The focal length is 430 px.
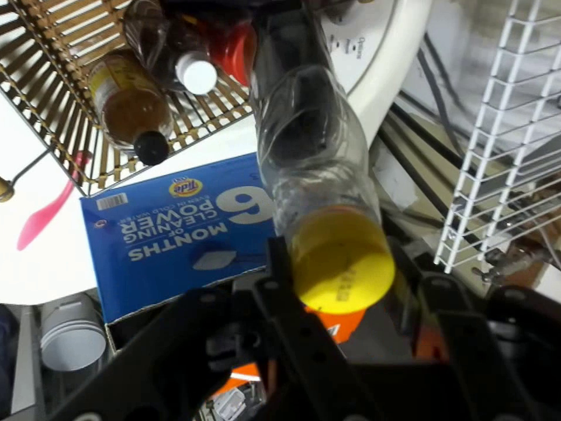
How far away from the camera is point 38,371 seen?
4.858 ft

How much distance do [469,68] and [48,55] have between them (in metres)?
0.654

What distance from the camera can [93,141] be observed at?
1.714 feet

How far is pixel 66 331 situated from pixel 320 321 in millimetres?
1742

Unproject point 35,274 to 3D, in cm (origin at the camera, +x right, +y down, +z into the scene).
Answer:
(-36.9, 9.7, 62.7)

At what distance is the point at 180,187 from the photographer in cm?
60.2

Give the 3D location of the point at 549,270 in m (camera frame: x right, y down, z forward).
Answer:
(0.440, 0.099, 0.732)

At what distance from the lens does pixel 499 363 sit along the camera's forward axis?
0.293 ft

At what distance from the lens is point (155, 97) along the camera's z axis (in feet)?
1.390

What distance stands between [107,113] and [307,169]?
29.2cm

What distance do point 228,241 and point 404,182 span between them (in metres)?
0.612

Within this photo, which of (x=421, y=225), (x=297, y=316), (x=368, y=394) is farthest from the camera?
(x=421, y=225)

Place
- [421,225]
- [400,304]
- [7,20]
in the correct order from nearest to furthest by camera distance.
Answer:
1. [400,304]
2. [7,20]
3. [421,225]

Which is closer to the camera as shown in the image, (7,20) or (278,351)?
(278,351)

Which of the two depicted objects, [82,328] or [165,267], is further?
[82,328]

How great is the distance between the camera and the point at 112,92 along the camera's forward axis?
0.414 metres

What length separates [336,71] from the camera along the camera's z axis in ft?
1.849

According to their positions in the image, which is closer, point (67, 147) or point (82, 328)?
point (67, 147)

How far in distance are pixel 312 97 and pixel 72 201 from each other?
0.481 metres

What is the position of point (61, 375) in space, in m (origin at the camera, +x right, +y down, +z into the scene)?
(-0.894, 0.671, 1.695)

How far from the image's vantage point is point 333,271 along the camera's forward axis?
143 millimetres

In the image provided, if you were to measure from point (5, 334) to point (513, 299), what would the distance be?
1836 millimetres

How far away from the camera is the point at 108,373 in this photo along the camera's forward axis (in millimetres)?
88
